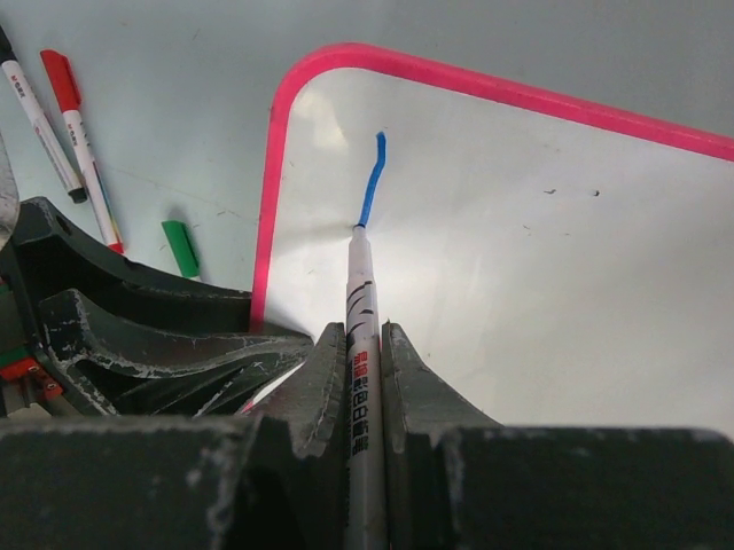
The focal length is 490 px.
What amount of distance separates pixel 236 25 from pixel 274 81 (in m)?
0.048

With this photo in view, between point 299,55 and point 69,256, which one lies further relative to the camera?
point 299,55

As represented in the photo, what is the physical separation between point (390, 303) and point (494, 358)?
0.065m

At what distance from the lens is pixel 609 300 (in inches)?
8.17

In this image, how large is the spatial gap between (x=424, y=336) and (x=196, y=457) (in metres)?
0.198

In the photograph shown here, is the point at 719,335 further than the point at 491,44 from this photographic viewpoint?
No

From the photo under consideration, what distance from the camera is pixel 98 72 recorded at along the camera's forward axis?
1.112 feet

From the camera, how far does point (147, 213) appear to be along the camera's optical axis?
0.343m

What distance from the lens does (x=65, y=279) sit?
0.157 meters

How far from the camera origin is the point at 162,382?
16.7 centimetres

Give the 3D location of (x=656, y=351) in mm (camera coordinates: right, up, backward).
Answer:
(137, -36, -231)

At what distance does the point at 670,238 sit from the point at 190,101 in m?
0.309

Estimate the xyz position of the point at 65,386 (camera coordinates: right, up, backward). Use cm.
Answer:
(-8.1, -3.0, -13.1)

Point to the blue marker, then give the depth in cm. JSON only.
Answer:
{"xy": [358, 275], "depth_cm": 14.8}

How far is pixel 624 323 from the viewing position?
0.714 ft

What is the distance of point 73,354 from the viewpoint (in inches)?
4.91

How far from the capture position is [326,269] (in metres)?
0.196

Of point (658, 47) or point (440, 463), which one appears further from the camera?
point (658, 47)
